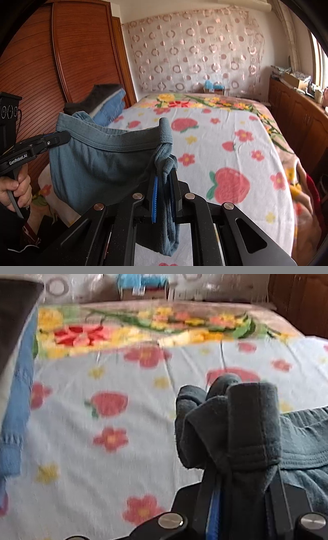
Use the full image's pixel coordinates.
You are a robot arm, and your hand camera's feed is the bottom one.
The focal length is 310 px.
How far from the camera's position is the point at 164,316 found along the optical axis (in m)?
1.30

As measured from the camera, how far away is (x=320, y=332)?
1.70 meters

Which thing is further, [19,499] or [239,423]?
[19,499]

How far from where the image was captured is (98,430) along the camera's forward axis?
1.049 ft

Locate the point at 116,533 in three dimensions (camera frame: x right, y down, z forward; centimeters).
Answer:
(-4.1, 9.6, 22.8)

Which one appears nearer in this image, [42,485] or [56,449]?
[42,485]

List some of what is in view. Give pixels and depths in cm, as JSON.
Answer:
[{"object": "bed", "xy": [149, 431], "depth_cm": 32.0}]

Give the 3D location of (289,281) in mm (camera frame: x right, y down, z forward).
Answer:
(829, -864, 1889)

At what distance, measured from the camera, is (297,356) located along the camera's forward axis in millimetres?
460

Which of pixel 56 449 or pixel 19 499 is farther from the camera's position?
pixel 56 449

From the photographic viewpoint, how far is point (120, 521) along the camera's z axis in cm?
23.5

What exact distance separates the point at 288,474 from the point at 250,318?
1.33 metres

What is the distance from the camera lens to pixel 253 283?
2086 millimetres

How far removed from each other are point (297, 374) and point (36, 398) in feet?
1.15

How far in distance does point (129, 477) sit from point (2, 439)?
11.4 centimetres

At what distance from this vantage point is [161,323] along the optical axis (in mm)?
1238

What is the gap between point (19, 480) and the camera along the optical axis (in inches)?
10.30

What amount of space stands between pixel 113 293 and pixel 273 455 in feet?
6.70
